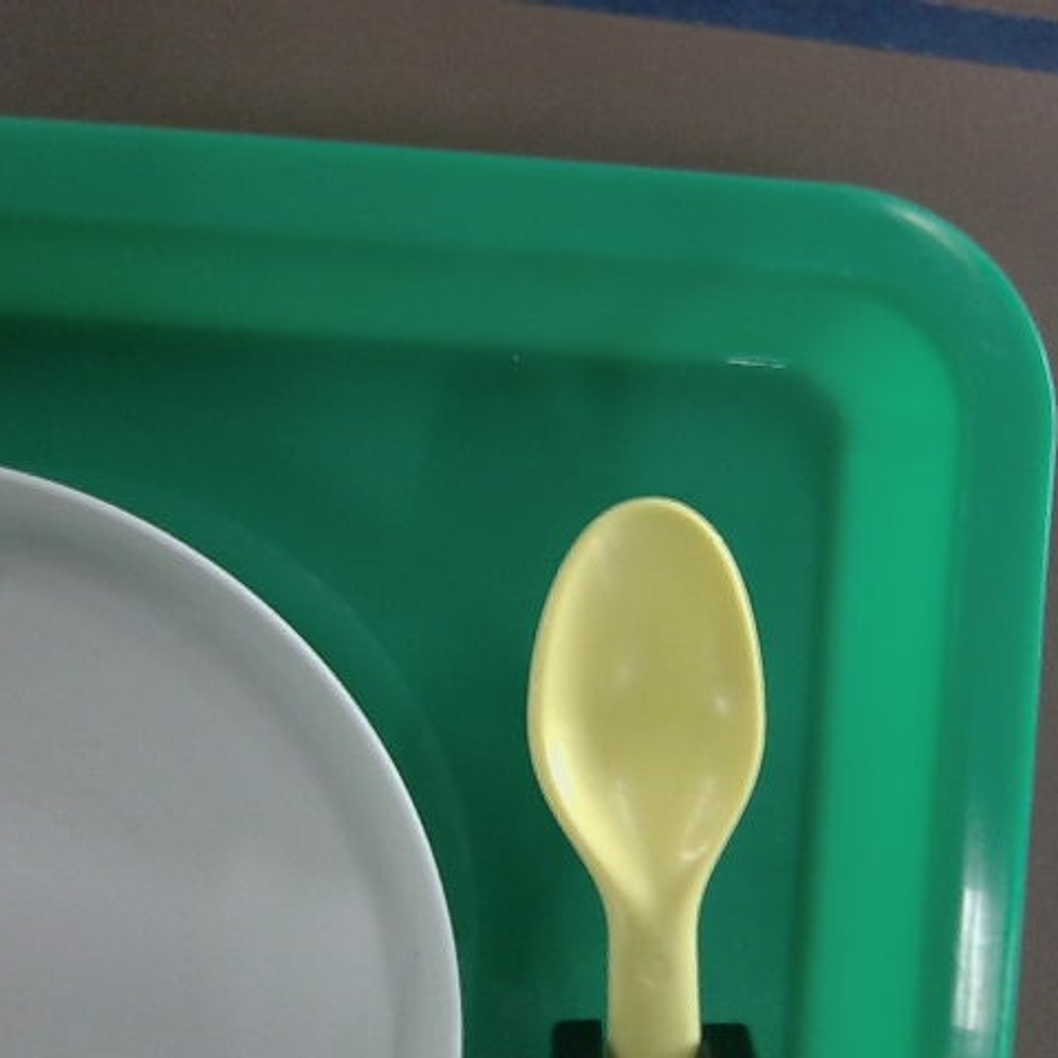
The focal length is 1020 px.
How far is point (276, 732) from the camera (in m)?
0.17
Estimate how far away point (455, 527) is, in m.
0.18
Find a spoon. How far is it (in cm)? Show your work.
Pixel: (646, 721)
Opposite edges: (538, 778), (754, 778)
Apparent size = 754 - 538 = 216 px
True size ≈ 3.2 cm
Depth = focal length * true size / apparent size = 1020 * 3.2 / 216 = 15.1 cm
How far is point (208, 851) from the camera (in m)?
0.17
